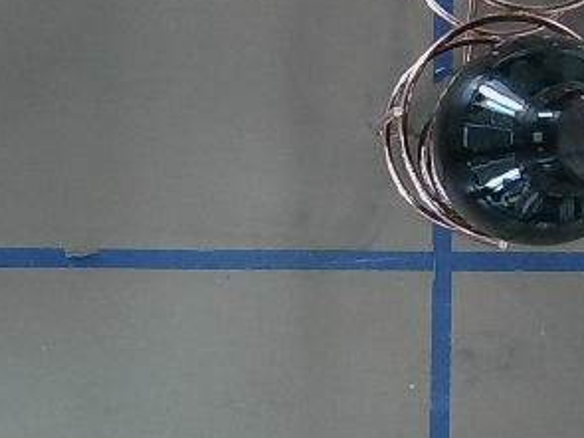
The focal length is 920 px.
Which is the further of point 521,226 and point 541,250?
point 541,250

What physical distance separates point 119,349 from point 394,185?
16.2cm

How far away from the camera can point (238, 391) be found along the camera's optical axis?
46.9 cm

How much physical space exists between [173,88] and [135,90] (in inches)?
0.75

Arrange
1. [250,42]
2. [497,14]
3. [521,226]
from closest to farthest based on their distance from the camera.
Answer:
[521,226]
[497,14]
[250,42]

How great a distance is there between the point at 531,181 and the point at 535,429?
22.3 centimetres

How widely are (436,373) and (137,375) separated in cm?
15.1

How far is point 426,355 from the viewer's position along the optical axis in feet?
1.529

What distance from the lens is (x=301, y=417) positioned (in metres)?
0.469

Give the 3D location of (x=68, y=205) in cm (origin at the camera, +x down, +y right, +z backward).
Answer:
(-0.7, -11.3, -46.6)

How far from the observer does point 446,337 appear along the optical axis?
0.465 metres

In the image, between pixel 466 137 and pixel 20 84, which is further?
pixel 20 84

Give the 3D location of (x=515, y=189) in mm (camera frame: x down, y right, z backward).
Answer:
(-10, 72, -290)

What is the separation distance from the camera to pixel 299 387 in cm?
46.8

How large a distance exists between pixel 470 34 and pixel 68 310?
245 millimetres

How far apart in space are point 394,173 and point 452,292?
0.068m

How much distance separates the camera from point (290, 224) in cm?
46.4

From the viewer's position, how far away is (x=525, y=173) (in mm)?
282

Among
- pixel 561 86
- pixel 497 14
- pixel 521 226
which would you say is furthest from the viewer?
pixel 497 14

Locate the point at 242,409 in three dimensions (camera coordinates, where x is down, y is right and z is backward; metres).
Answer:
(0.096, -0.025, -0.469)

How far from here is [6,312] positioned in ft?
1.539

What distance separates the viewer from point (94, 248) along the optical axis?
0.467 meters

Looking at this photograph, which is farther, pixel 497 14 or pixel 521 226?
pixel 497 14
